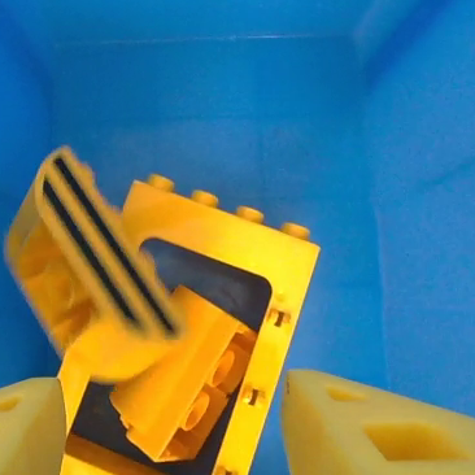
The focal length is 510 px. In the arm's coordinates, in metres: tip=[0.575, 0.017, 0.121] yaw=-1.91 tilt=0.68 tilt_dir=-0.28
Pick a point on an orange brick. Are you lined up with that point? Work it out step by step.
Orange brick: pixel (186, 392)
Going straight down, the gripper lands at: (181, 371)
Gap right in the picture ≈ 0.001 m
Gap up in the picture ≈ -0.006 m
Picture right, in the arm's axes = (cos(yaw), sin(yaw)) = (cos(-1.91), sin(-1.91)) = (-0.333, -0.943)
Picture up, in the arm's axes = (-sin(yaw), cos(yaw)) = (0.943, -0.333)
Move = gap right × picture right + gap up × picture up = 0.001 × (-0.333, -0.943) + (-0.006) × (0.943, -0.333) = (-0.006, 0.001) m
Target = tip + move = (0.575, 0.017) + (-0.006, 0.001) = (0.569, 0.018) m
Length of the move = √((-0.006)² + 0.001²) = 0.006 m
Lined up (within 0.02 m)? 0.006 < 0.02, so yes
